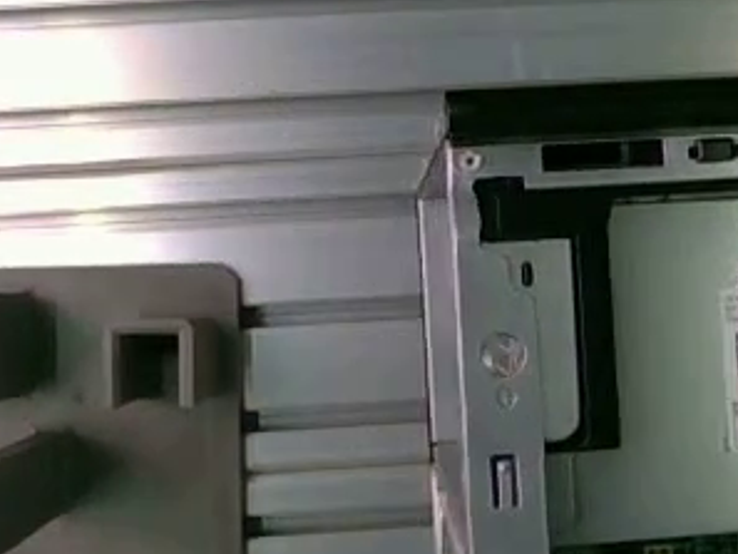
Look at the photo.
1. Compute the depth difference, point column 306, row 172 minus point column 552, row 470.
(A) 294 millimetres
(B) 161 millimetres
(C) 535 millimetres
(B) 161 millimetres
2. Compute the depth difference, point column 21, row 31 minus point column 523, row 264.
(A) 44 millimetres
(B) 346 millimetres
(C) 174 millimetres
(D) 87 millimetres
(C) 174 millimetres
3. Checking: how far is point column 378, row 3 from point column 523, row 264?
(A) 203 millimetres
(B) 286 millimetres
(A) 203 millimetres
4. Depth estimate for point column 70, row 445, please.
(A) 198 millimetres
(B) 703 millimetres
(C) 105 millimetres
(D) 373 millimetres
(D) 373 millimetres
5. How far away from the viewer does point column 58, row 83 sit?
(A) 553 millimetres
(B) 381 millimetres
(B) 381 millimetres
